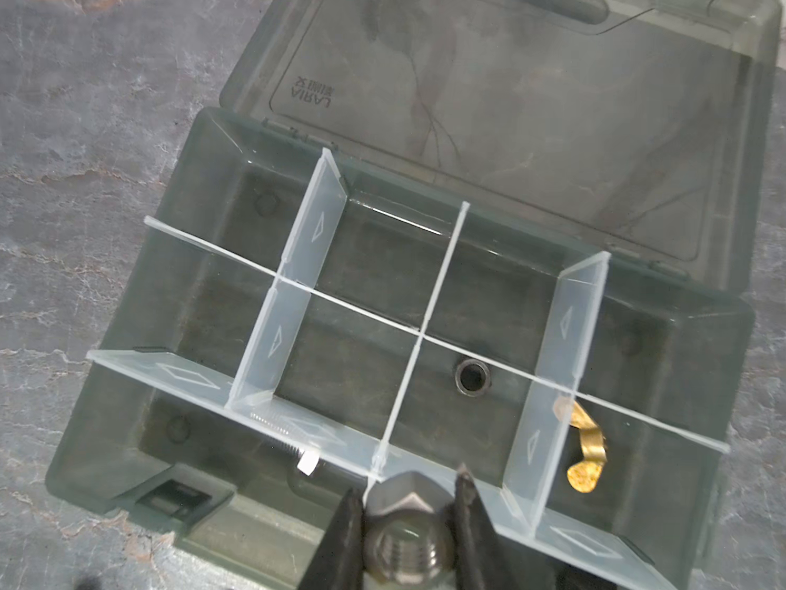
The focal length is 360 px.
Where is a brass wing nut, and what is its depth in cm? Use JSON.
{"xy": [583, 478], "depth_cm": 20.0}
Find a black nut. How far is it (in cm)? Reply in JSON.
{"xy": [472, 377], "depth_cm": 21.1}
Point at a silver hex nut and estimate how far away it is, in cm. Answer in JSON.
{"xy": [405, 539], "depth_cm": 8.3}
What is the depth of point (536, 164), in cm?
23.1
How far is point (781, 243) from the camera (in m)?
0.222
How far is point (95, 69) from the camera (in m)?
0.250
